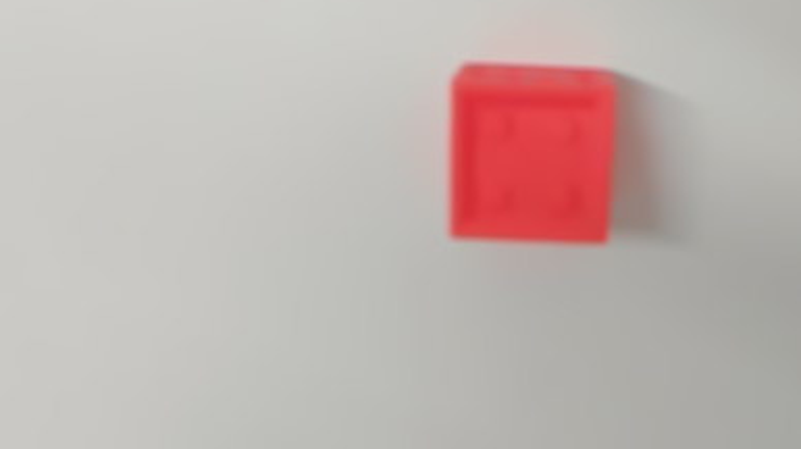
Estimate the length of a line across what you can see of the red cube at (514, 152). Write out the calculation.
Real span ≈ 5.3 cm
Edges: (452, 150), (612, 156)
Apparent span = sqrt((612 - 452)^2 + (156 - 150)^2) = 160 px
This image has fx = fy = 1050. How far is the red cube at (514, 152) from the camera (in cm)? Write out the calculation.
Distance = focal length * real span / apparent span = 1050 * 5.3 / 160 = 34.8 cm
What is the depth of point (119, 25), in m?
0.387
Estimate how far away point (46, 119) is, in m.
0.396
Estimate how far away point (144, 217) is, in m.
0.406
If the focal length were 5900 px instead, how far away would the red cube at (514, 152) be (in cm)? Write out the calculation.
Distance = focal length * real span / apparent span = 5900 * 5.3 / 160 = 195.4 cm
